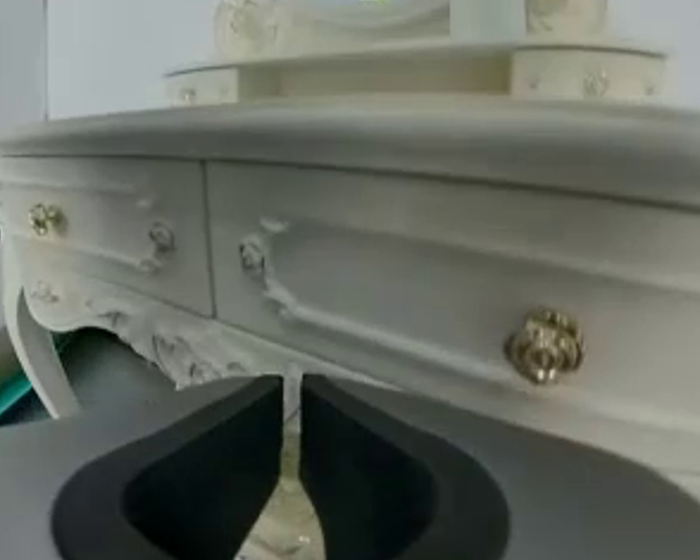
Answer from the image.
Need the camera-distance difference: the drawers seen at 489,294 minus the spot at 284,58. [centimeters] Around -26.2 centimetres
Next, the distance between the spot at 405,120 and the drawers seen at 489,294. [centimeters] Around 7.9 centimetres
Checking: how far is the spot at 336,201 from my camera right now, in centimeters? Around 16.8 centimetres
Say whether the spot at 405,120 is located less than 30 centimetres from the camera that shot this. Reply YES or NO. YES
